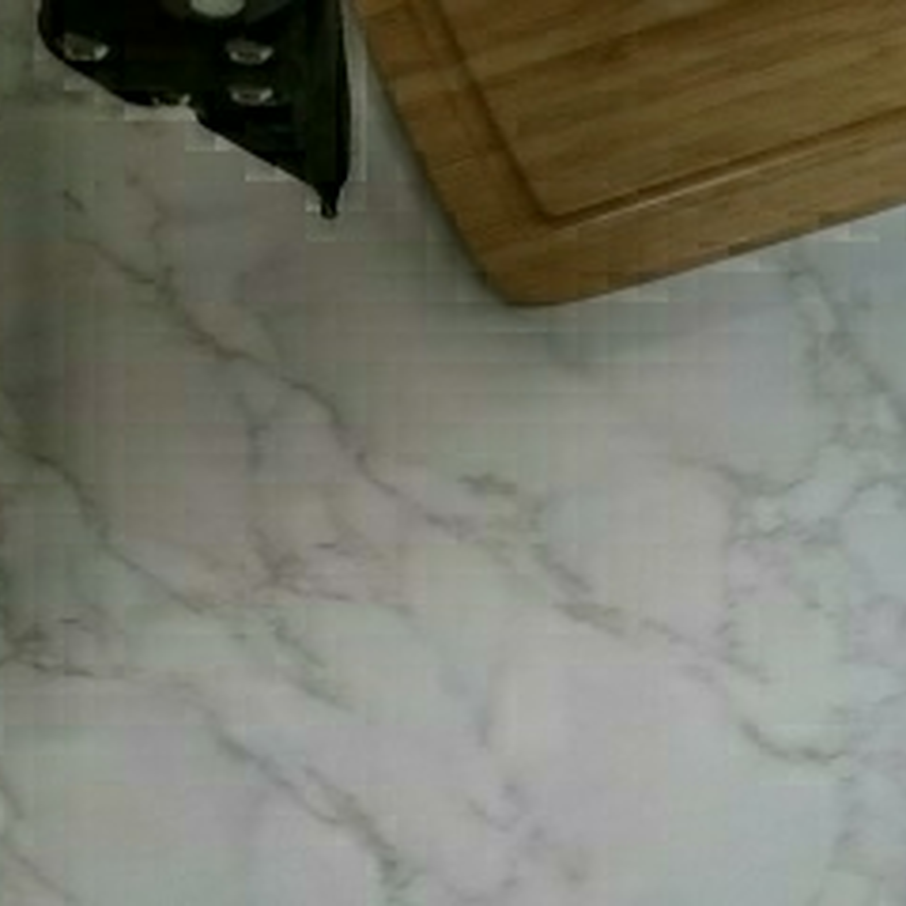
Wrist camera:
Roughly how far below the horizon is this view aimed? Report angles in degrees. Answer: 87
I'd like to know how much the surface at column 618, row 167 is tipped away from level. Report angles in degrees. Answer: 2
